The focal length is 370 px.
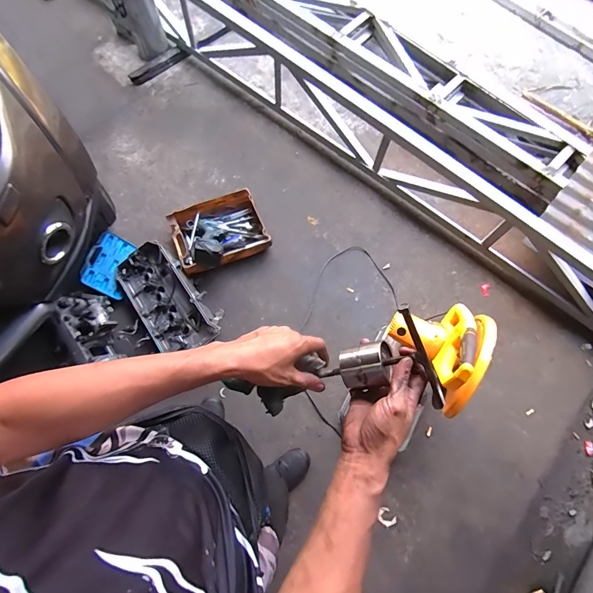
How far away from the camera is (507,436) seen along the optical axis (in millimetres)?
1484

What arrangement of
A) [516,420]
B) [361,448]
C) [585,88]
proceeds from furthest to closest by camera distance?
[585,88] > [516,420] > [361,448]

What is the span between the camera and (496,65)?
2123mm

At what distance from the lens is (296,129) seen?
76.85 inches

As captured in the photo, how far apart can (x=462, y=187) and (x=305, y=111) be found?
3.091ft

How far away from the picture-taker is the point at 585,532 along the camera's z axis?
4.564 ft

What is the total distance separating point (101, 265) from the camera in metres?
1.50

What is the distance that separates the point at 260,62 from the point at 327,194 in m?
0.94

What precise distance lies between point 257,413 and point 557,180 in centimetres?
162.5

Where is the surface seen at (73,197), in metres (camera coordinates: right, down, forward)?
(-0.713, -0.316, 1.179)

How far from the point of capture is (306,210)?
69.41 inches

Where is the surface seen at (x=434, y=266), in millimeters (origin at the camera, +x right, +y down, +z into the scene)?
(632, -140, 1694)

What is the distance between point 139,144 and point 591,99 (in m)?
2.50

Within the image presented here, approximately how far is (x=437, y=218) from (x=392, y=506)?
1.26 meters

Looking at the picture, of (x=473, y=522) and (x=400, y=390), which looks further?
(x=473, y=522)

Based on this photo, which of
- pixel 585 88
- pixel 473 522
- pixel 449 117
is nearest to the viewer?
pixel 473 522

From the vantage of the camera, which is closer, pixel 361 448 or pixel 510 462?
pixel 361 448

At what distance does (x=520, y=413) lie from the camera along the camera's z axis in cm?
150.7

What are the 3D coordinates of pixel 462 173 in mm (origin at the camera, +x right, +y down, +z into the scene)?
(697, -515, 1545)

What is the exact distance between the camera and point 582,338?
1.55 metres

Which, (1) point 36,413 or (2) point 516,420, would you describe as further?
(2) point 516,420

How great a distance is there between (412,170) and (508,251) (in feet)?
2.05

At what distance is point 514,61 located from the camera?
7.067ft
